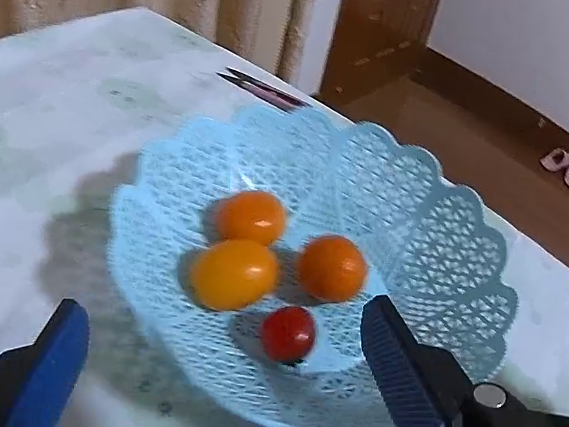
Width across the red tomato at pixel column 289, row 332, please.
2.6 cm
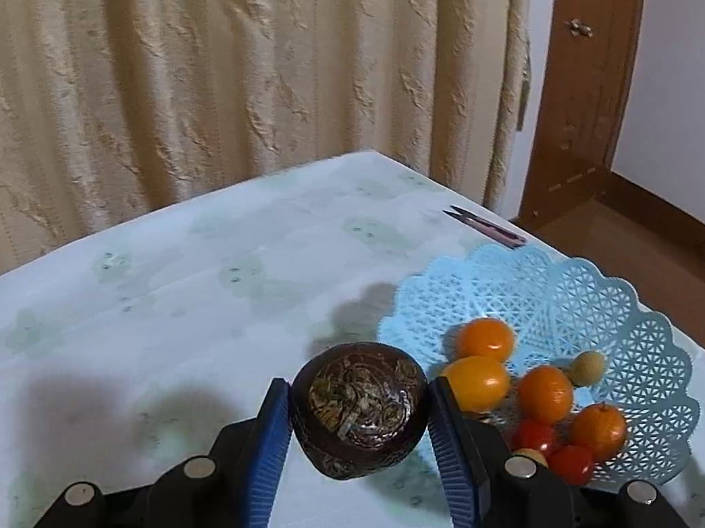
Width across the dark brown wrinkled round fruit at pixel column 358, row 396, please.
3.7 cm
